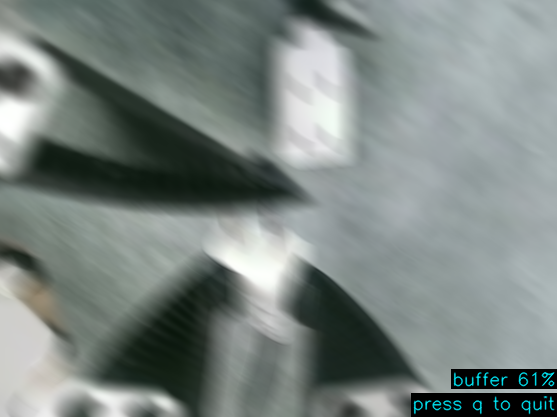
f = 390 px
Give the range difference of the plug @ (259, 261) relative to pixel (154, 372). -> 3.3 cm more distance.
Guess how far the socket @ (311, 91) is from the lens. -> 16.3 cm from the camera.
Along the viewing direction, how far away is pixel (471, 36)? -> Approximately 17.5 cm.
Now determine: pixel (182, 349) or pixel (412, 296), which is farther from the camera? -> Pixel (412, 296) is further.
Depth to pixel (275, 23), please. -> 17.0 cm, roughly.
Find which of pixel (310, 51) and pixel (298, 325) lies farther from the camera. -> Pixel (298, 325), I'd say.
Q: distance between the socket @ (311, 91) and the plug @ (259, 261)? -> Around 8.4 cm, point to point.
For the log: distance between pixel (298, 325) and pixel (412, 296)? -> Straight line: 7.1 cm.
